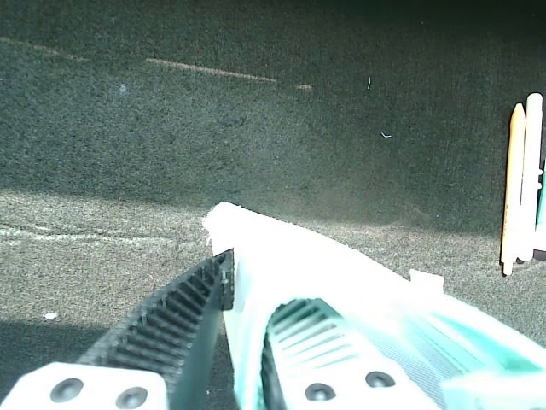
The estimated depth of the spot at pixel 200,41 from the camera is 8.4 in.
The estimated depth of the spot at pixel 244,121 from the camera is 8.8 in.
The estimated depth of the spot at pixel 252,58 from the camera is 8.6 in.
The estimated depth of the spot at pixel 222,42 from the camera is 8.5 in.
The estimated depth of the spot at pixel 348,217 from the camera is 9.6 in.
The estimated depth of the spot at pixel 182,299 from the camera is 4.4 in.
